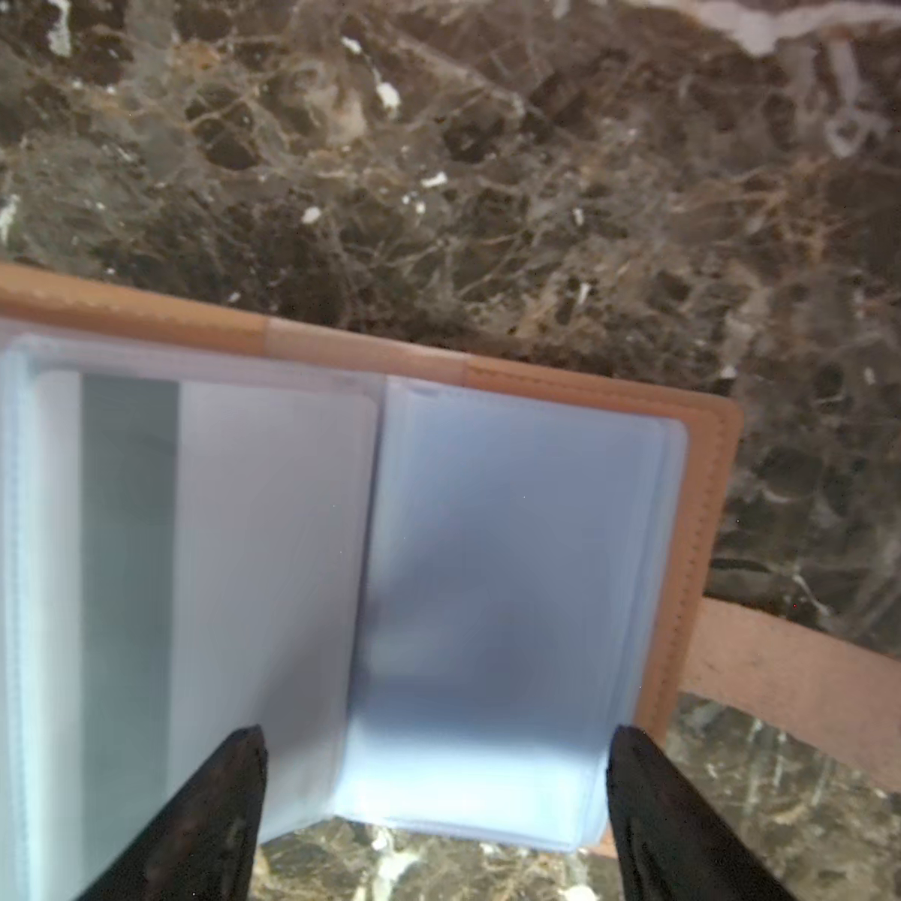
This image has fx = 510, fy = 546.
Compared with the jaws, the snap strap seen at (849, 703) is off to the right.
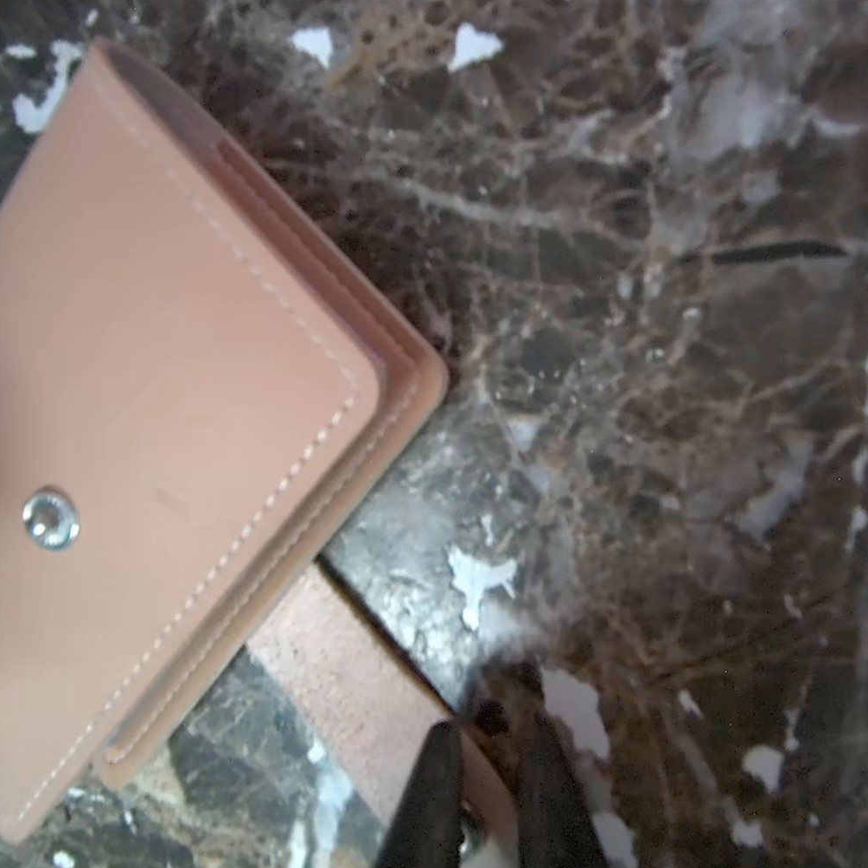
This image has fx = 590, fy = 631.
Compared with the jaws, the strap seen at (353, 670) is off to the left.
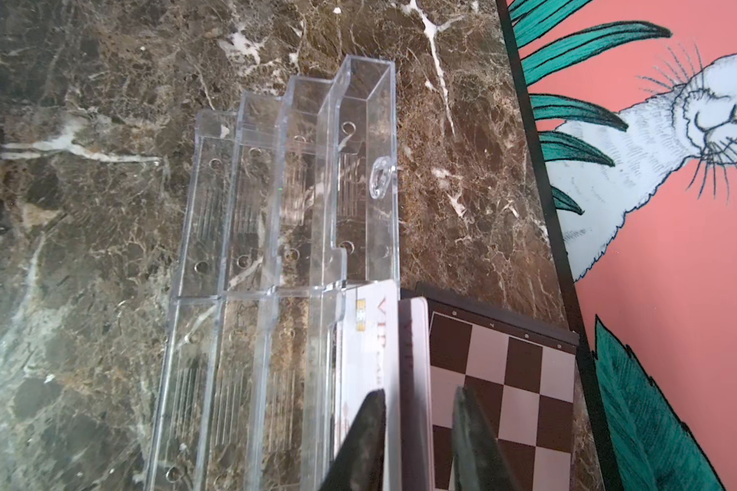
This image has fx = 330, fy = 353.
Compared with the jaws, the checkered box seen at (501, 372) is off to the right.
